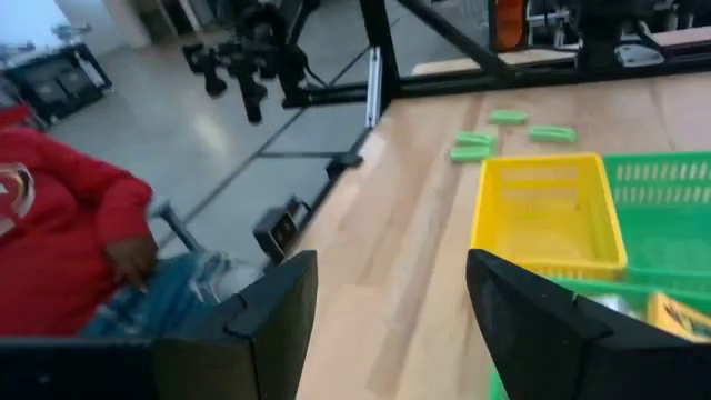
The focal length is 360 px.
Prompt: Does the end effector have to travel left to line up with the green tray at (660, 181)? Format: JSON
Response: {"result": false}

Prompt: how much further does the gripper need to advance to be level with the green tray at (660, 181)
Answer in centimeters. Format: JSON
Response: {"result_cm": 23.9}

